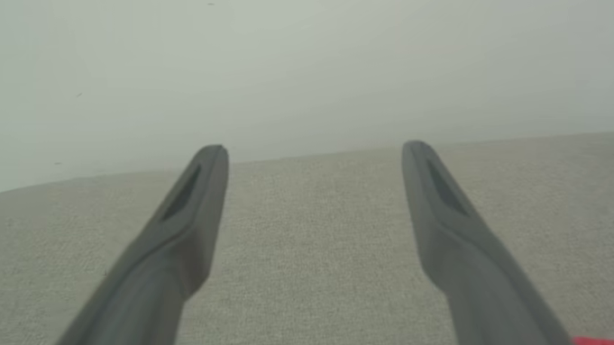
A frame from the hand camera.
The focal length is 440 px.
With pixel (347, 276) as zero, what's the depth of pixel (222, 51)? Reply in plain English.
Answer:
Pixel (222, 51) is 12.2 inches farther back.
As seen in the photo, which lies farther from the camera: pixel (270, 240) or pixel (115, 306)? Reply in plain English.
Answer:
Pixel (270, 240), I'd say.
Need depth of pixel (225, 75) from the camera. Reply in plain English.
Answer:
25.9 inches from the camera.
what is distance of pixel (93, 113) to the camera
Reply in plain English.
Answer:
Looks like 26.9 inches.
